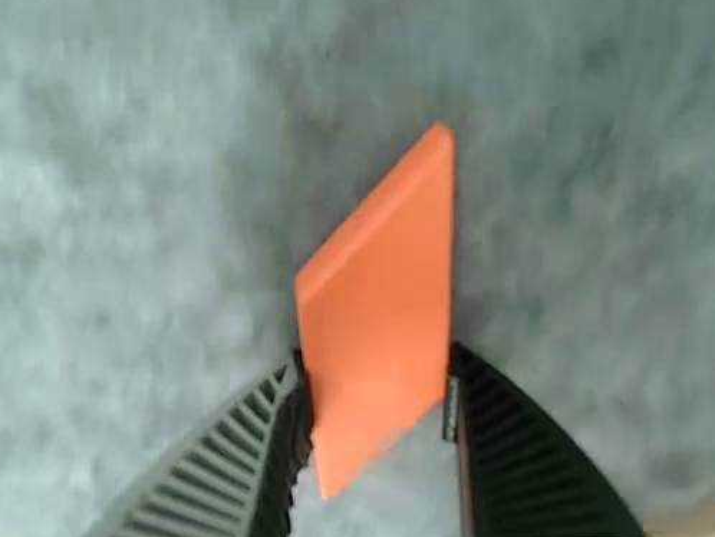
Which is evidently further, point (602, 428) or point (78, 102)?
point (602, 428)

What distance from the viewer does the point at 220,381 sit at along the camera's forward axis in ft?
0.38

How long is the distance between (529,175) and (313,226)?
34 mm

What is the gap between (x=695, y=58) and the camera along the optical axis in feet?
0.30

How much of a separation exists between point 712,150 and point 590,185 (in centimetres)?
1.9

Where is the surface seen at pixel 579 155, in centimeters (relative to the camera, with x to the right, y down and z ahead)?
(3.4, -1.7, 9.8)

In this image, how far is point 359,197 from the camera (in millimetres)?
101

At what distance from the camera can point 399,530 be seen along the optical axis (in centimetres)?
13.6

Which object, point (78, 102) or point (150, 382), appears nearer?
point (78, 102)

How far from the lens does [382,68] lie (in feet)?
0.30

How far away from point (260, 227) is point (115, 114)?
1.01 inches

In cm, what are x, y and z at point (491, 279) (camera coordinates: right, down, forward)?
(2.3, 0.2, 10.8)

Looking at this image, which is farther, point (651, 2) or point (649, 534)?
point (649, 534)

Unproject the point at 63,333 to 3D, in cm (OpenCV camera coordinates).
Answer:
(-4.9, 1.1, 11.0)

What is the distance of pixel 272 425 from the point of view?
0.10 meters

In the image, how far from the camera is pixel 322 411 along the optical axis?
11.7 centimetres

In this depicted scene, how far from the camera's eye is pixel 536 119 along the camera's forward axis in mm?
96

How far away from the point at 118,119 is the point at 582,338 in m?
0.08

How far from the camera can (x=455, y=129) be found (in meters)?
0.10

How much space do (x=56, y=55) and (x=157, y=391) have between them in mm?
57

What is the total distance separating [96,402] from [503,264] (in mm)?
75
